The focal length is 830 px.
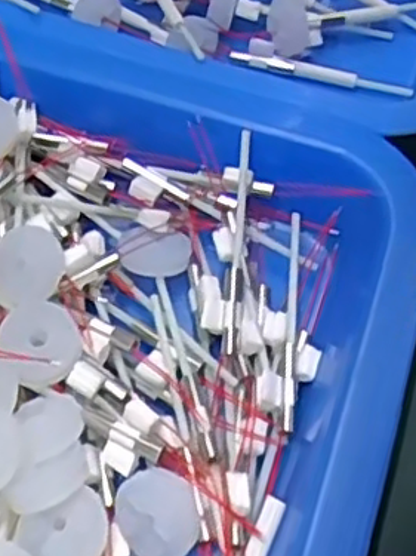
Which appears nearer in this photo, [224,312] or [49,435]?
[49,435]

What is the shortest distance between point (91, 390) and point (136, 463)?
0.070 ft

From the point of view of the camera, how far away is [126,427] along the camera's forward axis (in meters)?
0.21

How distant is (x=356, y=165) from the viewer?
0.23m

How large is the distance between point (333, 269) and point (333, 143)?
0.125 ft

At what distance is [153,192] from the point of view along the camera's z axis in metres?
0.24

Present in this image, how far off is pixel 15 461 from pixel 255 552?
5.7 cm

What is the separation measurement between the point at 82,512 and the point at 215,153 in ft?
0.35

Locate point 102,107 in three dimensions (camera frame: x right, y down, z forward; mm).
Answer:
(-34, -54, 259)

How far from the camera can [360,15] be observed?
293mm

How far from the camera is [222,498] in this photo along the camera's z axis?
20.2cm

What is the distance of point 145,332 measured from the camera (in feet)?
0.76

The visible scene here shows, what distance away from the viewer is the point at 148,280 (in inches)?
9.31

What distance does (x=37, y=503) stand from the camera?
0.643 ft

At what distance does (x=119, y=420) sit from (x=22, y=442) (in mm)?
26

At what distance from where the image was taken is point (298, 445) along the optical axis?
217 mm

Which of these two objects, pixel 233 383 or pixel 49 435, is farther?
pixel 233 383

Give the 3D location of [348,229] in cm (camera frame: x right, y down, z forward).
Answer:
(4.1, -1.5, 24.4)

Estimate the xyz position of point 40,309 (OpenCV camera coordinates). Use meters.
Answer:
(-0.043, 0.008, 0.216)

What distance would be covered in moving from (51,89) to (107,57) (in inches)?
0.82
